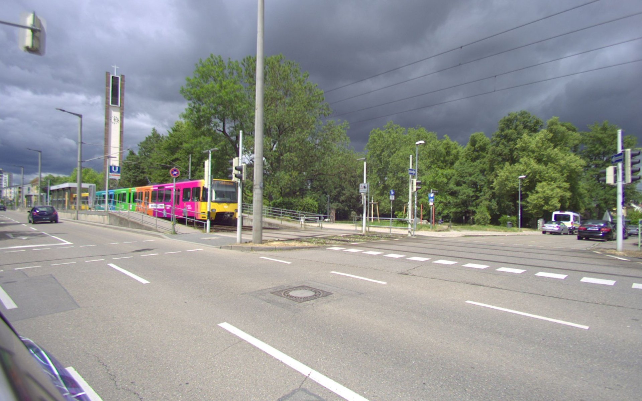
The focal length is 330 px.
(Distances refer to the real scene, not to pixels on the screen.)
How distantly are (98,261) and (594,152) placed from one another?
2847 inches

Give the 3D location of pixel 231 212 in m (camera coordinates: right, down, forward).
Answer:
(-6.48, 0.99, 25.74)

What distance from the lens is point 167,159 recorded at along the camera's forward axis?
42.7 metres

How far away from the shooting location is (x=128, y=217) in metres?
21.4

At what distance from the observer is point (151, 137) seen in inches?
2149

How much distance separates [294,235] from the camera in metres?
16.6

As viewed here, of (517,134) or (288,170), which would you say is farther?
(517,134)

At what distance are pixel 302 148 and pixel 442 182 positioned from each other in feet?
49.1

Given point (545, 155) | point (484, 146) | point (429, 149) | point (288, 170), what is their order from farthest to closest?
point (429, 149)
point (484, 146)
point (545, 155)
point (288, 170)

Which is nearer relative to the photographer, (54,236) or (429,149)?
(54,236)

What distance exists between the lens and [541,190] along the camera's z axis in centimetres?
4206

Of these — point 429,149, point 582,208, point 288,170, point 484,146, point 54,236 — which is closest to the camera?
point 54,236

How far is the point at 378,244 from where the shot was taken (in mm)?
12668

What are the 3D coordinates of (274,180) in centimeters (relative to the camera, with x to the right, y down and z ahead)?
(-427, -188, 3431)

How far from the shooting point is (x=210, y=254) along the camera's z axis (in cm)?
1041

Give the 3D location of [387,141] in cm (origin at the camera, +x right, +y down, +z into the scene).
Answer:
(1524, -1216, 7150)

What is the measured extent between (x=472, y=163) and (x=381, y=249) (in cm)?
5495

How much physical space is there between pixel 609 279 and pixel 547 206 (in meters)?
42.5

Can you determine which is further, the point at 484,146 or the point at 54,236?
the point at 484,146

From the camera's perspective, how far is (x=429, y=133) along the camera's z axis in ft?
246

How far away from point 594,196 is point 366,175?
41315 mm

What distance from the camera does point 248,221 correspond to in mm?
26330

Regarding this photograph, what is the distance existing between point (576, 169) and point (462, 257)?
45205 millimetres
